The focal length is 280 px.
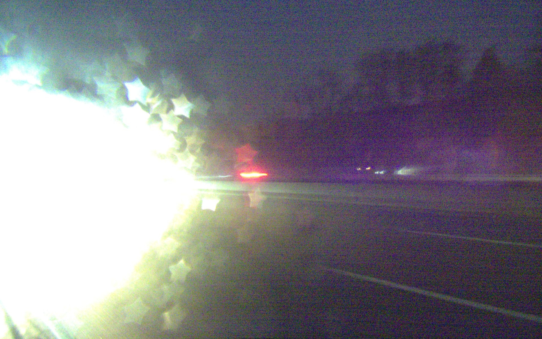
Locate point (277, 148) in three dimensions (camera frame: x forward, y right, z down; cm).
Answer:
(5683, 225, -389)

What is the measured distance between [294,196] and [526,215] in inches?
375

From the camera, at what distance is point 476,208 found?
10.2 m

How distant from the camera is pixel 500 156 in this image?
101 feet

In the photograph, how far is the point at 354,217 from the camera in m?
9.32

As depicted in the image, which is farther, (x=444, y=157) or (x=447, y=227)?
(x=444, y=157)

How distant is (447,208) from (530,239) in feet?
16.3

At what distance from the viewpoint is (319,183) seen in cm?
1681

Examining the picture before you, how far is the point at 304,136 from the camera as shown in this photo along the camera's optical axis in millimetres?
51997

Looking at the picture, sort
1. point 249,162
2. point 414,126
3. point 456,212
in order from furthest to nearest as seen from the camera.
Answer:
point 249,162, point 414,126, point 456,212

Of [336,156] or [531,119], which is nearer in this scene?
[531,119]

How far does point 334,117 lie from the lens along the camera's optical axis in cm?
5687

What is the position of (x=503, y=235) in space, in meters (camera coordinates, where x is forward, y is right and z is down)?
(6.30, 5.29, 1.46)

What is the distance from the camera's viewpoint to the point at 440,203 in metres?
11.0

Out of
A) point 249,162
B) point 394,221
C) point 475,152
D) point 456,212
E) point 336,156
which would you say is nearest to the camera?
point 394,221

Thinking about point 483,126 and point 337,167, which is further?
point 337,167

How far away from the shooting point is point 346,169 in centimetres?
3910

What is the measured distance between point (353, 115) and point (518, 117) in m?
25.5

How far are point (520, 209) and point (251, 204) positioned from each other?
33.4ft

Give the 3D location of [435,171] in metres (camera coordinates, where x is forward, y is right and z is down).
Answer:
(31.95, 19.17, 0.29)

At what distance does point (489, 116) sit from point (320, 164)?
890 inches

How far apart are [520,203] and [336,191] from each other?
22.4 ft

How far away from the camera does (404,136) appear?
3684cm
